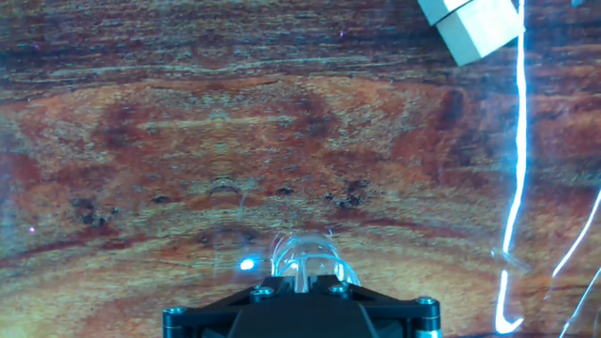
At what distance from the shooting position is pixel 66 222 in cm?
51.4

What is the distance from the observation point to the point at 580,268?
1.849ft

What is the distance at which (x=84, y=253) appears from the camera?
51.9cm

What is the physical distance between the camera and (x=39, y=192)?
1.670 feet

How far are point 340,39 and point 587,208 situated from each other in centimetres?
39.1

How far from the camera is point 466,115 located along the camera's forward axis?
1.763 ft

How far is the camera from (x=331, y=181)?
0.53m

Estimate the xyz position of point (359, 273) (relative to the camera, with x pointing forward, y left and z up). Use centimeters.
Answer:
(54.4, -7.0, -12.7)

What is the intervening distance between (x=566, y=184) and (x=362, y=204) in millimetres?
268

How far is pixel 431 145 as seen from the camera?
0.54 meters

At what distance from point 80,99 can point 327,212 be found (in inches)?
12.82

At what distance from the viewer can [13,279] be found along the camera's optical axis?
51.5cm

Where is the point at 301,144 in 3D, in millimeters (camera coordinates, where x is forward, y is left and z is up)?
(526, 3, 38)

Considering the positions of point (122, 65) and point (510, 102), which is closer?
point (122, 65)

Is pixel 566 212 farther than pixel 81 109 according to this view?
Yes

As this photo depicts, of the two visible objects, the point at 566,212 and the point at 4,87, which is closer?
the point at 4,87

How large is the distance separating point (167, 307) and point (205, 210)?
0.13 meters

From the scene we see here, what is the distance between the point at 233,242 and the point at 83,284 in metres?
0.19

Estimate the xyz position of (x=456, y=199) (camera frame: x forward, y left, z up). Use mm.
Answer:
(545, -196, -31)

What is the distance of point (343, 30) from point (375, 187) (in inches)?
7.77

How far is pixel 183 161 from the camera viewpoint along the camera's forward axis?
0.52m
